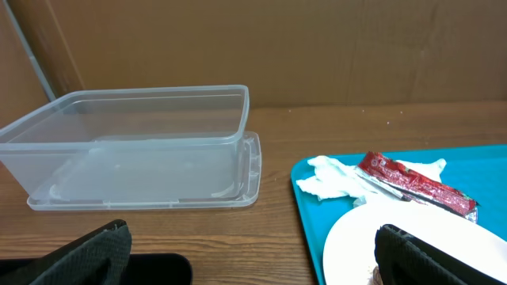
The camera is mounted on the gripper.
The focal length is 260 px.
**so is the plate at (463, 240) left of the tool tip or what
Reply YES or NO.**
NO

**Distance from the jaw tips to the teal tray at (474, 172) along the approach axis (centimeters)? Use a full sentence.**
Along where the gripper points, the separation between its tips and the teal tray at (474, 172) is 24 centimeters.

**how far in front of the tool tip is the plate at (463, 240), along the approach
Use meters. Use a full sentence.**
To be level with the plate at (463, 240), the gripper must still advance 0.12 meters.

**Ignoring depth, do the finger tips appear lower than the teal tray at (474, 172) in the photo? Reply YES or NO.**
YES.

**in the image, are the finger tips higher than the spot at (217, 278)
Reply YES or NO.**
YES.

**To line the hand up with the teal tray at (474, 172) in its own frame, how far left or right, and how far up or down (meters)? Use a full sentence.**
Aligning the claw with the teal tray at (474, 172) in the end effector's frame takes 0.32 meters right and 0.13 meters down.

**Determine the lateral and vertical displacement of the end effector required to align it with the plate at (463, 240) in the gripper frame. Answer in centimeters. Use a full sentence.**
To line the gripper up with the plate at (463, 240) in its own frame, it should move 21 centimeters right and 13 centimeters down.

